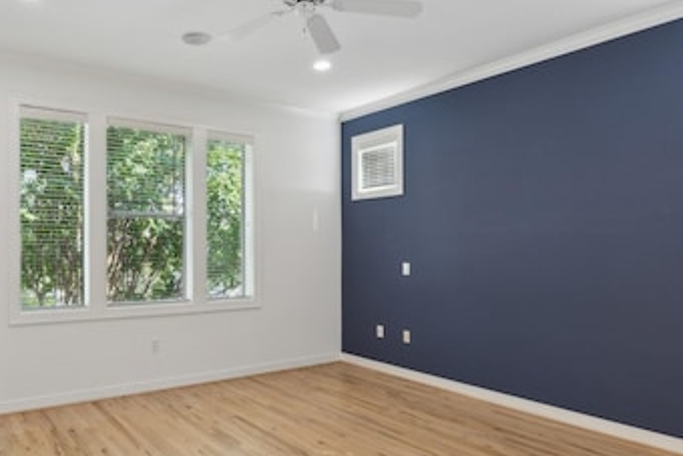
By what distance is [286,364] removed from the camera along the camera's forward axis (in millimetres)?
5473

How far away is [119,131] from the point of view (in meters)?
4.37

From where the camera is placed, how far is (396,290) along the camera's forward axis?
5415 mm

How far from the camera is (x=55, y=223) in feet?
12.9

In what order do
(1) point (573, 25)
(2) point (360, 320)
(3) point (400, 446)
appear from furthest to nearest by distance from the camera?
(2) point (360, 320) > (1) point (573, 25) > (3) point (400, 446)

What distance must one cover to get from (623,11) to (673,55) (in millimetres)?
426

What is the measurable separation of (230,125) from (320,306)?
2.24 m

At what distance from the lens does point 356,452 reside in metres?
3.28

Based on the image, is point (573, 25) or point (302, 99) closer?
point (573, 25)

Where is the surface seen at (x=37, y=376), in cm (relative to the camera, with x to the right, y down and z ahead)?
(-247, 121, 372)

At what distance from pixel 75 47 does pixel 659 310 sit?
454 cm

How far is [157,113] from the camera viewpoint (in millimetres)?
4561

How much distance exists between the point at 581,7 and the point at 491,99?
110 centimetres

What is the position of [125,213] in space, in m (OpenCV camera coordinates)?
(-1.98, -0.13, 4.38)

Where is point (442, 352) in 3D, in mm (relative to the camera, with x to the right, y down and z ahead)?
(883, 1169, 4972)

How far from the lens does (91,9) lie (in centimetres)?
314

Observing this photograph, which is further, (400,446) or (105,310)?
(105,310)

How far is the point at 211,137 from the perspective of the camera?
501 cm

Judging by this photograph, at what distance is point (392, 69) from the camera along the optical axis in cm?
468

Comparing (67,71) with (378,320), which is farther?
(378,320)

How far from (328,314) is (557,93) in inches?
123

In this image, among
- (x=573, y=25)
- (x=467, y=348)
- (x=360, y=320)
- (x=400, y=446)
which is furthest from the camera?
(x=360, y=320)

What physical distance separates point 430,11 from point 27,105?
3.13 m
